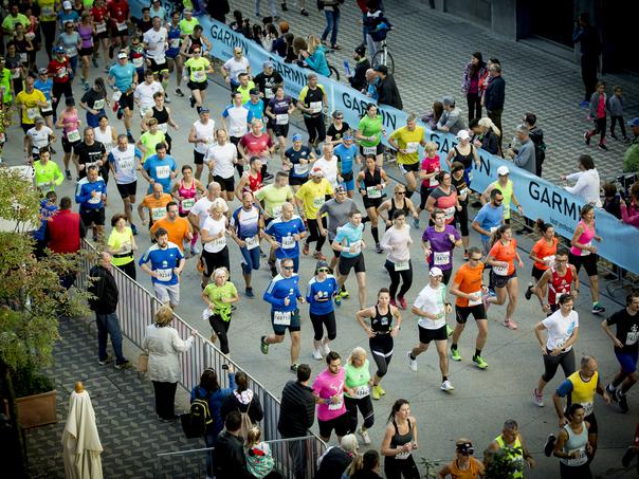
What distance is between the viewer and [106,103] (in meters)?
28.0

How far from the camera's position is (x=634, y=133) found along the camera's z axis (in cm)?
2362

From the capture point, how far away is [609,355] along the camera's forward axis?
61.7ft

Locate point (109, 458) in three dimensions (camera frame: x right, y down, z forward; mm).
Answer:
(-2654, 2768, 16911)

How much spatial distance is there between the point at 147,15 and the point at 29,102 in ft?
17.4

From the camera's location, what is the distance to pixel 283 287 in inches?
704

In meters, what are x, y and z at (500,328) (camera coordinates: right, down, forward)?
(2.65, 1.30, 19.64)

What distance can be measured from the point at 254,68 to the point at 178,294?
10.2 meters

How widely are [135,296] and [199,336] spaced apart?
1.81 m

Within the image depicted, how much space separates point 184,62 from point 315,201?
997 centimetres

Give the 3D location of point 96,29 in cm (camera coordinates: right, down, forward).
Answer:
(-499, -472, 3000)

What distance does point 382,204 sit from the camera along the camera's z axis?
20.7m

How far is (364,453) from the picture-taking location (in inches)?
622

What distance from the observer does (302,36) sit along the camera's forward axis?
31654 mm

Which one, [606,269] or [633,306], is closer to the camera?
[633,306]

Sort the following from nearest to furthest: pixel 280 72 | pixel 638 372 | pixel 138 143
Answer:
pixel 638 372
pixel 138 143
pixel 280 72

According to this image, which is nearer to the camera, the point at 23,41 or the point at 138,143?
the point at 138,143

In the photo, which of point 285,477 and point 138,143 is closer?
point 285,477

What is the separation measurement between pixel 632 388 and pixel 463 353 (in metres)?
2.37

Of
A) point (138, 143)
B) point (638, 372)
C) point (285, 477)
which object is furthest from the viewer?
point (138, 143)

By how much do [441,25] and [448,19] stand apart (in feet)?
1.37

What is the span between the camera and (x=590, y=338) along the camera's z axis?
19244 millimetres

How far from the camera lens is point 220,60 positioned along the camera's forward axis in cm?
3098
